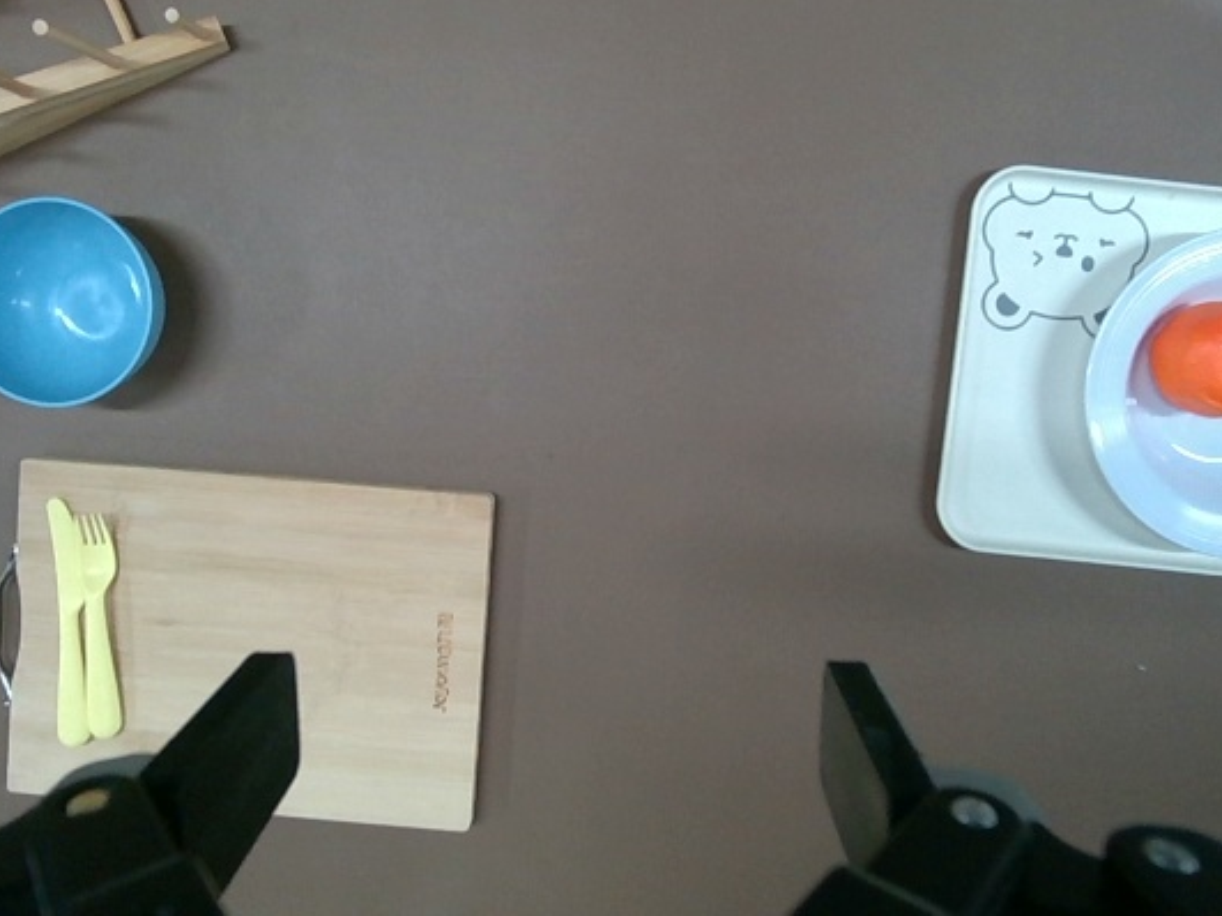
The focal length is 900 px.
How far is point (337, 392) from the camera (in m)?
0.622
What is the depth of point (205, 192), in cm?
61.9
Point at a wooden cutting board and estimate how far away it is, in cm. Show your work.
Position in the image: (362, 581)
Endpoints: (22, 627), (481, 663)
Span in pixels = sqrt((481 - 22)^2 + (663 - 627)^2) = 460 px
Actual span ≈ 32.2 cm
Depth = focal length * actual span / span in pixels = 900 * 32.2 / 460 = 63.0 cm
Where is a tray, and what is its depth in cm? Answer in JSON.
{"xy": [1020, 489], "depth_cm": 61.9}
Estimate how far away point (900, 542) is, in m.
0.624
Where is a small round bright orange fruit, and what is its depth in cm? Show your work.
Position in the image: (1216, 353)
Endpoints: (1217, 302), (1217, 415)
Span in pixels = 415 - 302 = 113 px
Actual span ≈ 7.4 cm
Depth = focal length * actual span / span in pixels = 900 * 7.4 / 113 = 58.9 cm
